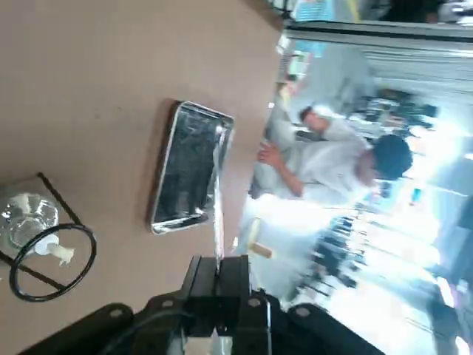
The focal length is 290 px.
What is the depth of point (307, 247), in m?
5.407
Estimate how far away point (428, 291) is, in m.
5.190
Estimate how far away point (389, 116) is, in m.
5.403
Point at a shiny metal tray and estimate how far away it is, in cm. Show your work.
Position in the image: (201, 131)
Endpoints: (174, 230), (206, 107)
Size in pixels = √((206 - 174)² + (230 - 107)²) = 127 px
Physical size ≈ 26.9 cm
Distance from the camera = focal length · physical size / size in pixels = 290 · 26.9 / 127 = 61.4 cm
